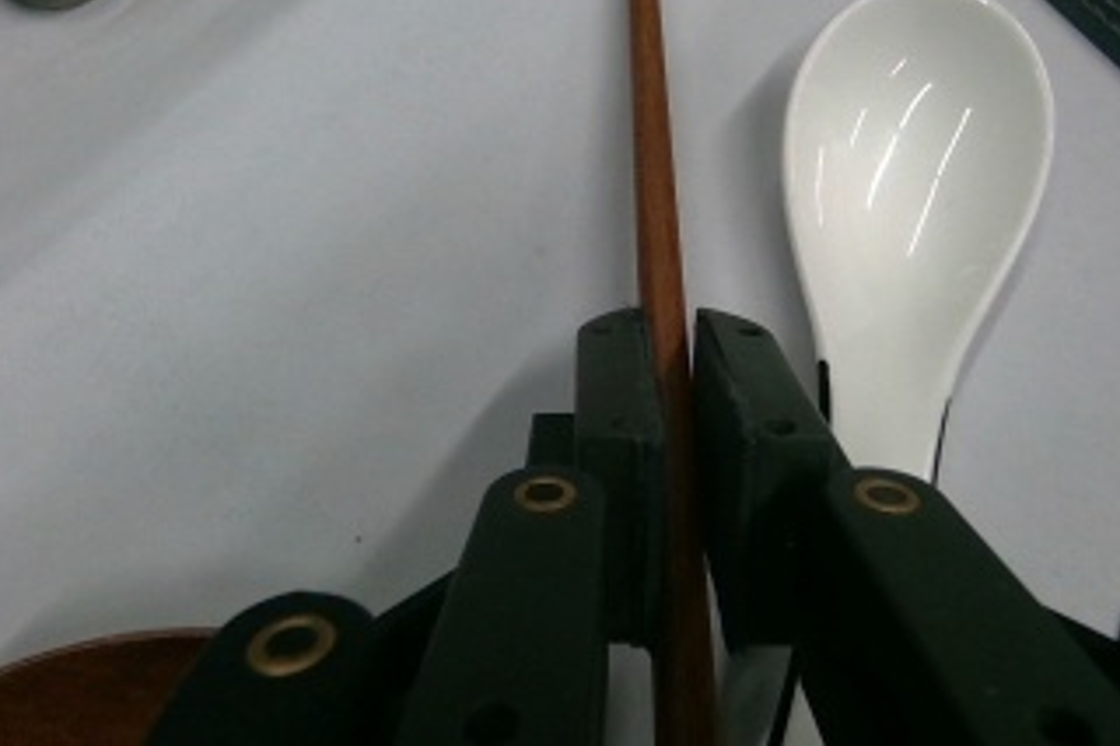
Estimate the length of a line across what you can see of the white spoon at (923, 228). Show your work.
Actual size ≈ 3.6 cm
Opposite edges: (790, 200), (1016, 248)
Apparent size = √((1016 - 790)² + (248 - 200)²) = 231 px
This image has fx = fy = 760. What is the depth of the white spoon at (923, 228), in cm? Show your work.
Depth = focal length × actual size / apparent size = 760 × 3.6 / 231 = 11.8 cm
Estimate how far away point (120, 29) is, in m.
0.14
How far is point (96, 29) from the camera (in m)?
0.14
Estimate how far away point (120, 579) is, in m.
0.10
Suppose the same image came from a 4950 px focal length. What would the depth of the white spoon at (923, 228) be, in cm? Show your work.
Depth = focal length × actual size / apparent size = 4950 × 3.6 / 231 = 77.1 cm
